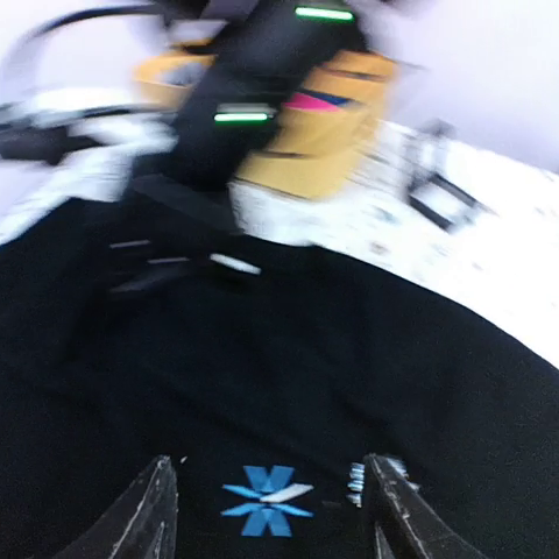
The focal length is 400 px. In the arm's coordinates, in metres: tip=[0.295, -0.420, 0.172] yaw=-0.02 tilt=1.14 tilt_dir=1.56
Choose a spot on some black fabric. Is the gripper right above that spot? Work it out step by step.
Black fabric: at (313, 363)
Going straight down, the gripper lands at: (276, 521)
Offset right in the picture: about 0.029 m
Offset up in the picture: about 0.114 m
Picture right, in the arm's axes = (cos(yaw), sin(yaw)) = (cos(-0.02), sin(-0.02)) = (1.000, -0.020)
Picture up, in the arm's axes = (-sin(yaw), cos(yaw)) = (0.020, 1.000)
Move = offset right * picture right + offset up * picture up = 0.029 * (1.000, -0.020) + 0.114 * (0.020, 1.000) = (0.031, 0.113) m
Target = tip + move = (0.295, -0.420) + (0.031, 0.113) = (0.326, -0.307) m
Length of the move = sqrt(0.031^2 + 0.113^2) = 0.117 m
Lined up (within 0.02 m)? 0.117 >= 0.02, so no
